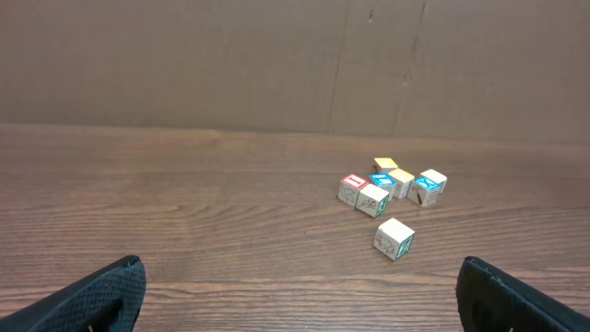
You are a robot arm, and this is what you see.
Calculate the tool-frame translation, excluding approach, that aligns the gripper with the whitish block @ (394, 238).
Move the gripper 10.8 cm right and 14.2 cm down.
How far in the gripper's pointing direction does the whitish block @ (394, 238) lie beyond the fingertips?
18.9 cm more.
